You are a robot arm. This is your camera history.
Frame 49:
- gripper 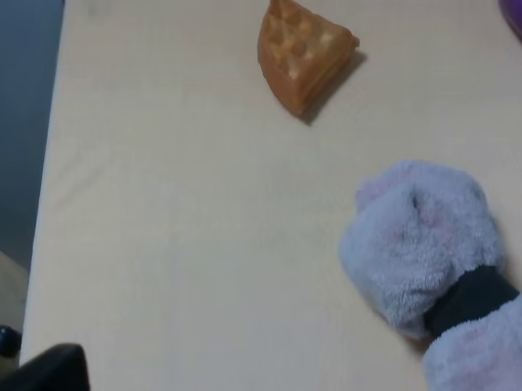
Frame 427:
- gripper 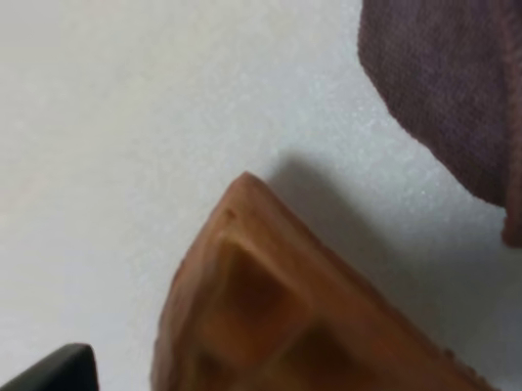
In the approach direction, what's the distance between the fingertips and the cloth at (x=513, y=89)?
0.6 centimeters.
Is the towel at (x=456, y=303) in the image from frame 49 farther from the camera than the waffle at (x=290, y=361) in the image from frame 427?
Yes.
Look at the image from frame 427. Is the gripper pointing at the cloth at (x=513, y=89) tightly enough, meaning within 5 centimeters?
No.
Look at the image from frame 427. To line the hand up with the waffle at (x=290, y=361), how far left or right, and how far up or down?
0.8 centimeters to the left, 0.7 centimeters up.
